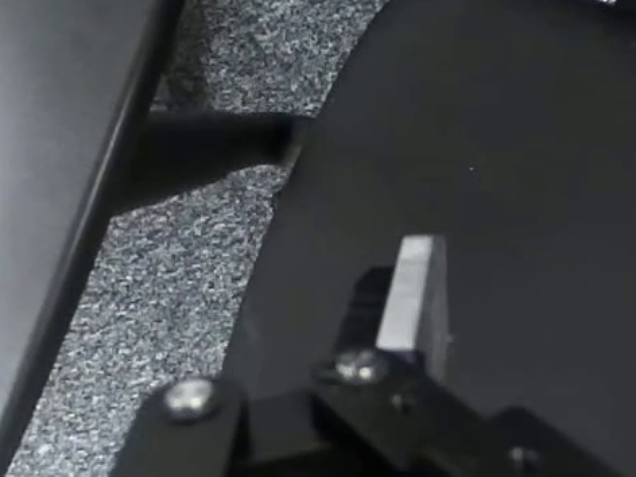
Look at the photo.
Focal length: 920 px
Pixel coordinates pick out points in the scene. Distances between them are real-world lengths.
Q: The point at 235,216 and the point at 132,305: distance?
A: around 0.162 meters
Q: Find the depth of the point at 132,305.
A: around 1.180 meters
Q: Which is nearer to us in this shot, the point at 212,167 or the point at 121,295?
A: the point at 212,167
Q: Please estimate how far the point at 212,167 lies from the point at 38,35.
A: around 0.216 meters
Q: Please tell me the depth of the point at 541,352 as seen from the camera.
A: around 0.603 meters
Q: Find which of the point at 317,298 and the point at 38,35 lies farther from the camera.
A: the point at 317,298
